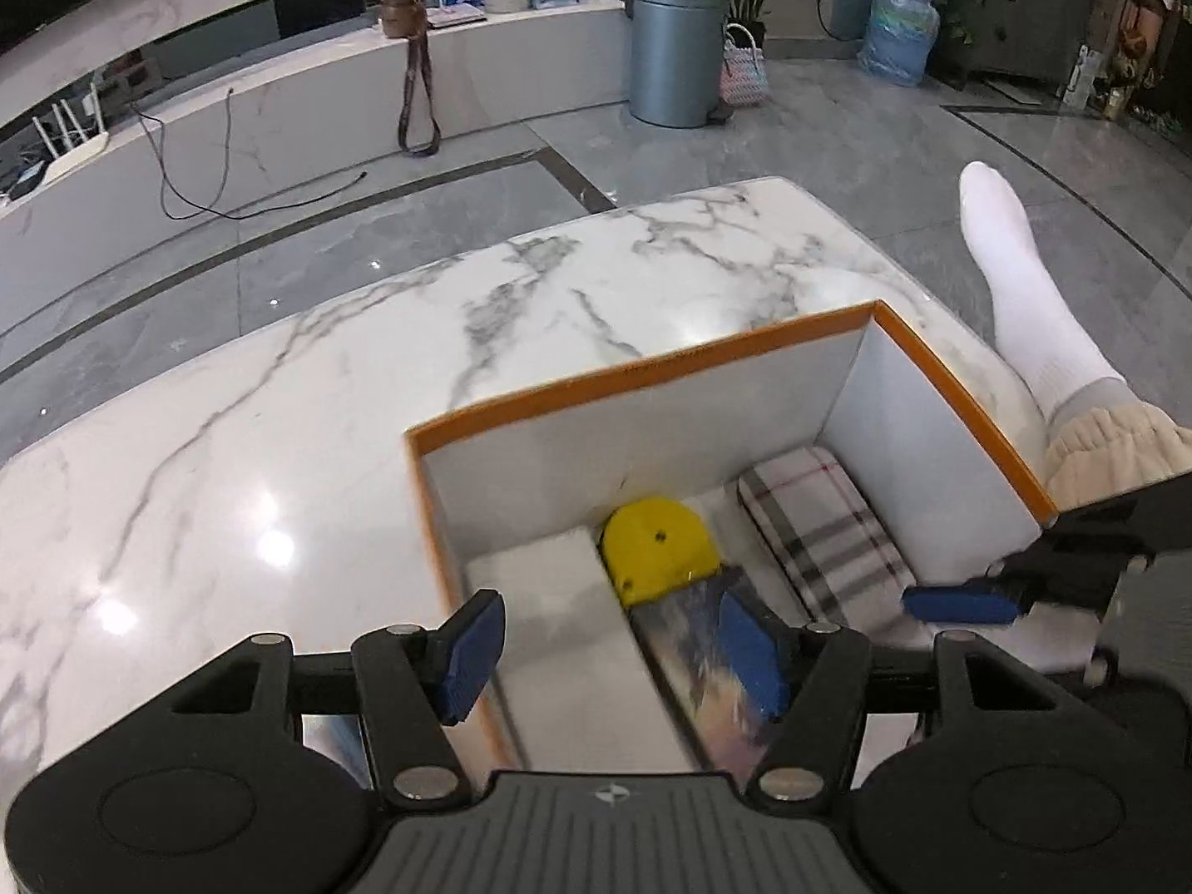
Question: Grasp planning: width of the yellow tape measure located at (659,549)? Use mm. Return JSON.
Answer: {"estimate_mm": 54}

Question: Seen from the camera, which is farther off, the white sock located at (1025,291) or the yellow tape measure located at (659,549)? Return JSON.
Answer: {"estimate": "white sock"}

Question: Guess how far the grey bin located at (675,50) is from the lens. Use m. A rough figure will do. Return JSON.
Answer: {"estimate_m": 1.33}

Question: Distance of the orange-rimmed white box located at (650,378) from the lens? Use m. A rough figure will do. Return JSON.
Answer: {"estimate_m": 0.24}

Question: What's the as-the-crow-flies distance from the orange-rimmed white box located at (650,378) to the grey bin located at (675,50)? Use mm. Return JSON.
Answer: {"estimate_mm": 1476}

